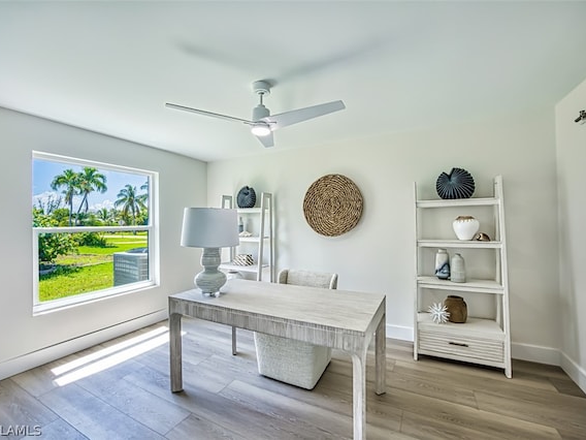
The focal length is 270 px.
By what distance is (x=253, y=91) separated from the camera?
204cm

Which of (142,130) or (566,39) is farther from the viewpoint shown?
(142,130)

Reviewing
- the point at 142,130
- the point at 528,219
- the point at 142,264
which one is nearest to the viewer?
the point at 528,219

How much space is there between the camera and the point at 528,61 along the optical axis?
5.56 feet

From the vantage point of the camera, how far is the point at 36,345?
255 cm

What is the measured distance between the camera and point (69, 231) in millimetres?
2881

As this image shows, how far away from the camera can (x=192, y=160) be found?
13.9 ft

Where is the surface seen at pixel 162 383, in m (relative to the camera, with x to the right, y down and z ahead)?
(-1.08, 1.36, 2.24)

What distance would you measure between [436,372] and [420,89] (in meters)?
2.41

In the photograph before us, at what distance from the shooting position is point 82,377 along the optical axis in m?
2.35

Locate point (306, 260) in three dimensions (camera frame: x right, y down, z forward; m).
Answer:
(0.19, 0.55, 3.57)

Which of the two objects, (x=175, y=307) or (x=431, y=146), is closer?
(x=175, y=307)

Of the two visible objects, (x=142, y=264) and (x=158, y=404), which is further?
(x=142, y=264)

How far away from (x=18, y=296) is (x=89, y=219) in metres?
0.95

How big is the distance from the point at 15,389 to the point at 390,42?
3729 millimetres

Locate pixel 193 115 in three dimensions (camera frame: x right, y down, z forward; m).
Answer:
(-0.94, -0.99, 2.54)

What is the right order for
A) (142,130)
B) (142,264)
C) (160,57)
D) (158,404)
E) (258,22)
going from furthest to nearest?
(142,264)
(142,130)
(158,404)
(160,57)
(258,22)

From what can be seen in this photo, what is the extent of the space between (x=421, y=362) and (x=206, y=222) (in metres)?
2.36

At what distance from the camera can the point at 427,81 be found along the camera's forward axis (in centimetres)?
193

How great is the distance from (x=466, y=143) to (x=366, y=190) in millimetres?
1118

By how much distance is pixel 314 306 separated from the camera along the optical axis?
181 cm

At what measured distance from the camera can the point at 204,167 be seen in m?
4.46

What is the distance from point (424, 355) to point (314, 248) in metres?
1.68
